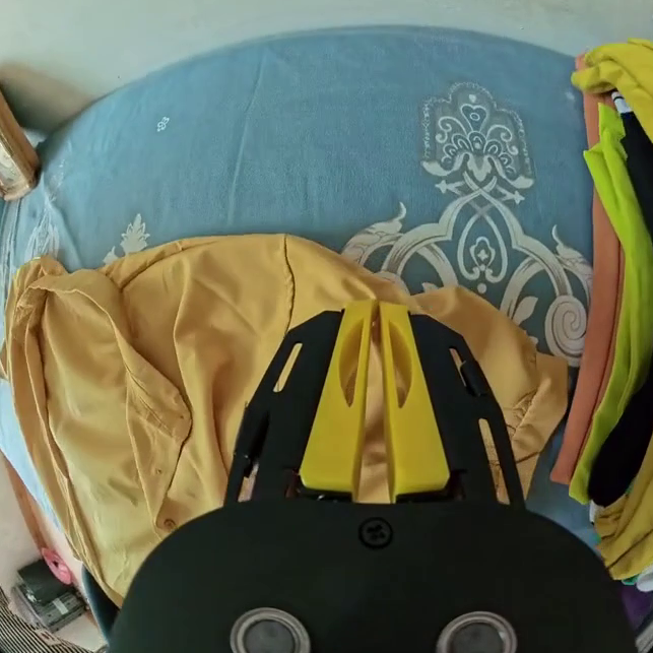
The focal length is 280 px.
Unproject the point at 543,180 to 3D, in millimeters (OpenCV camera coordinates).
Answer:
(215, -150, 209)

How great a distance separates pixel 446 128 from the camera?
0.776ft

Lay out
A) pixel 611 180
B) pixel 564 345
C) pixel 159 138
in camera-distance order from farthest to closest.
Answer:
pixel 159 138
pixel 564 345
pixel 611 180

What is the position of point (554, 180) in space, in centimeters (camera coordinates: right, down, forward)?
(22.9, -15.2, 20.5)

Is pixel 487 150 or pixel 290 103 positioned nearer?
pixel 487 150

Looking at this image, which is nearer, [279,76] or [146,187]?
[279,76]

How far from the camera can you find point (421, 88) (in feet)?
0.796

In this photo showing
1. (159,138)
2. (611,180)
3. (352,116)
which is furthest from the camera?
(159,138)

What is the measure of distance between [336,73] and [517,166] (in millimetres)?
244

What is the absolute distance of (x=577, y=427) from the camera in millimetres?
176

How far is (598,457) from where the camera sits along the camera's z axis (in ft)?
0.462

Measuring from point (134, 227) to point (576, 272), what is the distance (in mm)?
545

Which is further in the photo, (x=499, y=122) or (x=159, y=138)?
(x=159, y=138)

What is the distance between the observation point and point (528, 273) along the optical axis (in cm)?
21.7

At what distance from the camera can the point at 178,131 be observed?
0.332 metres

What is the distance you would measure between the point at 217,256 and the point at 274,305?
3.13 inches

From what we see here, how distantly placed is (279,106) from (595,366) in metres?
0.435

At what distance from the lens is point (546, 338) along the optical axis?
21.2 centimetres

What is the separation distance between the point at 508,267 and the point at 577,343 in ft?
0.341

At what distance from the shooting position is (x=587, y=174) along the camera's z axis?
0.628ft

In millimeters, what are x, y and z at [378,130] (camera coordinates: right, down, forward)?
(47, -208, 256)

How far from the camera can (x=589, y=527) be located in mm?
182

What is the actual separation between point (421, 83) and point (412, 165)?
0.120 m
